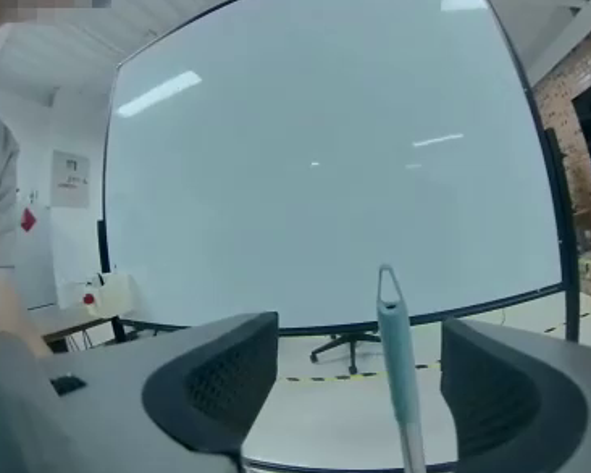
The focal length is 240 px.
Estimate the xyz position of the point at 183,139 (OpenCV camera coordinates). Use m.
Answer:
(-0.284, -0.227, 0.566)

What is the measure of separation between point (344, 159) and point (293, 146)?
0.110 m

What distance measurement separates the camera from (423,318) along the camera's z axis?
412 mm

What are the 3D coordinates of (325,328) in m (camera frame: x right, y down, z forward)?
(0.056, 0.189, 0.489)

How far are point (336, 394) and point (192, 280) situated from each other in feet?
4.107

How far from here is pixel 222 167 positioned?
1.748 ft

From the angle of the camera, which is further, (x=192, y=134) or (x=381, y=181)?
(x=192, y=134)

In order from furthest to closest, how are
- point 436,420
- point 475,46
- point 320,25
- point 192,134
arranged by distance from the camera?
point 436,420
point 192,134
point 320,25
point 475,46

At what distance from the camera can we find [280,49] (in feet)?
1.502

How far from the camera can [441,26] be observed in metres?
0.326

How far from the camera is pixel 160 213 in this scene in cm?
60.9

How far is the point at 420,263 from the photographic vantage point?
405 mm

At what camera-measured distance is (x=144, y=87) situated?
2.002 ft

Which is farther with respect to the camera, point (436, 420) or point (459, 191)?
point (436, 420)

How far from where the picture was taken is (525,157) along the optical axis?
0.302 m

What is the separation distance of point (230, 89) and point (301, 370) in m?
1.821

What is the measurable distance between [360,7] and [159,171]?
0.629 m

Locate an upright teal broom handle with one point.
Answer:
(399, 410)
